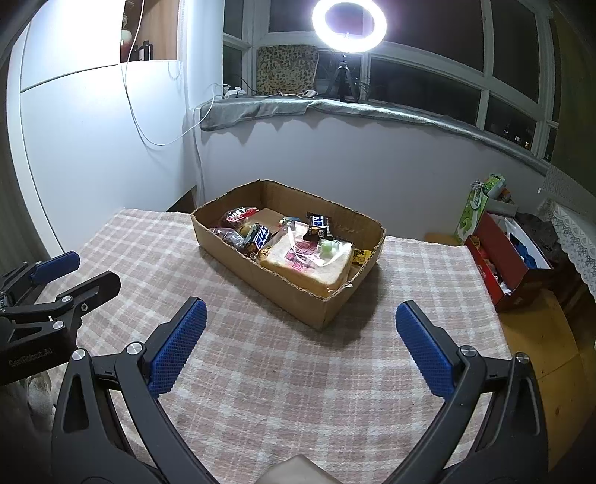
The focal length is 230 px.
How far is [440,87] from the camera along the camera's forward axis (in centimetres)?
106.0

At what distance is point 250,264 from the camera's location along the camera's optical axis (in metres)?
0.259

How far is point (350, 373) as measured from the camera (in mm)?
205

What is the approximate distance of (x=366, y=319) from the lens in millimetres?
263

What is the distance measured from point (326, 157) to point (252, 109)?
0.991 feet

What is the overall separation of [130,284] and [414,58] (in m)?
1.698

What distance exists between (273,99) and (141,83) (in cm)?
44.4

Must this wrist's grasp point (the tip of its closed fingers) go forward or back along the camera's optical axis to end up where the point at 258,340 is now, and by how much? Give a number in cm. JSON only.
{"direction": "forward", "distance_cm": 10.9}

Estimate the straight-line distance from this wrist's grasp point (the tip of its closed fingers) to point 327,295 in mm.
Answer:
135

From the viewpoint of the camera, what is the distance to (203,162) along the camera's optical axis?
824 millimetres

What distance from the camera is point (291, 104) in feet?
2.151

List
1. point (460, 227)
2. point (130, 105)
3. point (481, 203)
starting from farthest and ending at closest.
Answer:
point (460, 227)
point (481, 203)
point (130, 105)

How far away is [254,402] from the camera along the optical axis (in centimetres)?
17.7

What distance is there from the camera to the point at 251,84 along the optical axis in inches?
47.25

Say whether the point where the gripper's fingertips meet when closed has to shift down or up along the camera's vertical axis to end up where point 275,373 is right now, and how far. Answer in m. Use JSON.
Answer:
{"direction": "down", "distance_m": 0.106}

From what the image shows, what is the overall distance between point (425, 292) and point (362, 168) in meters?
0.556

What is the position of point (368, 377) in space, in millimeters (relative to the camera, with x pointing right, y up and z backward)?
(72, -149, -200)

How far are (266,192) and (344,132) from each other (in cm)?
41.3

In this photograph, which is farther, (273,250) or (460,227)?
(460,227)

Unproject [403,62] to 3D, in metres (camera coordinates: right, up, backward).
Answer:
(0.649, 1.077, -1.018)

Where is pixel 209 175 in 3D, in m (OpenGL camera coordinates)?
(-0.360, 0.241, -0.854)

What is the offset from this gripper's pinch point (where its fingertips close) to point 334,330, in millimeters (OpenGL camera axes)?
(40, -75, -123)

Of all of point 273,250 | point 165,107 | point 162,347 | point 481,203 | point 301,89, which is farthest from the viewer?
point 301,89

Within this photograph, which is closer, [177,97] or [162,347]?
[162,347]

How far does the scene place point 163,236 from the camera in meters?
0.385

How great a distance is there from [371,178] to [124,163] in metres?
0.792

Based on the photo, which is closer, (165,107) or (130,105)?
(130,105)
